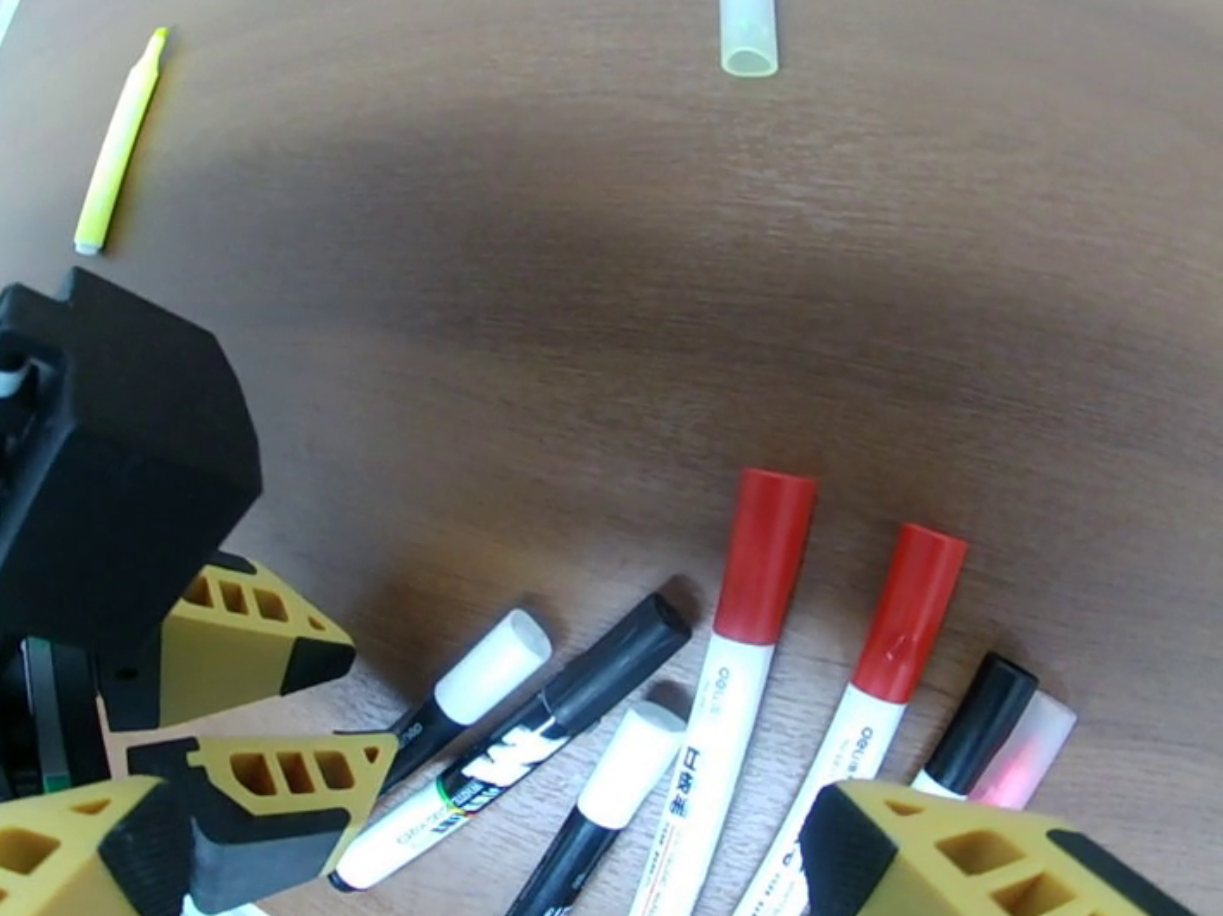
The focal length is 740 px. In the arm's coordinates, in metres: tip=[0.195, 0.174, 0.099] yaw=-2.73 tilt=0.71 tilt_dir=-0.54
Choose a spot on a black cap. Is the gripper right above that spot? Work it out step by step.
Black cap: at (996, 701)
Going straight down, the gripper lands at: (691, 678)
Gap right in the picture ≈ 0.075 m
Gap up in the picture ≈ -0.002 m
Picture right, in the arm's axes = (cos(yaw), sin(yaw)) = (cos(-2.73), sin(-2.73)) = (-0.916, -0.400)
Picture up, in the arm's axes = (-sin(yaw), cos(yaw)) = (0.400, -0.916)
Move = gap right * picture right + gap up * picture up = 0.075 * (-0.916, -0.400) + (-0.002) * (0.400, -0.916) = (-0.069, -0.028) m
New position = tip + move = (0.195, 0.174) + (-0.069, -0.028) = (0.126, 0.146) m
Length of the move = sqrt((-0.069)^2 + (-0.028)^2) = 0.074 m
Lined up (within 0.02 m)? 0.074 >= 0.02, so no
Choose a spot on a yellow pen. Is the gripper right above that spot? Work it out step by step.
Yellow pen: at (104, 187)
Going straight down, the gripper lands at: (691, 678)
Gap right in the picture ≈ -0.260 m
Gap up in the picture ≈ 0.194 m
Picture right, in the arm's axes = (cos(yaw), sin(yaw)) = (cos(-2.73), sin(-2.73)) = (-0.916, -0.400)
Picture up, in the arm's axes = (-sin(yaw), cos(yaw)) = (0.400, -0.916)
Move = gap right * picture right + gap up * picture up = -0.260 * (-0.916, -0.400) + 0.194 * (0.400, -0.916) = (0.316, -0.074) m
New position = tip + move = (0.195, 0.174) + (0.316, -0.074) = (0.511, 0.100) m
Length of the move = sqrt(0.316^2 + (-0.074)^2) = 0.325 m
Lined up (within 0.02 m)? 0.325 >= 0.02, so no
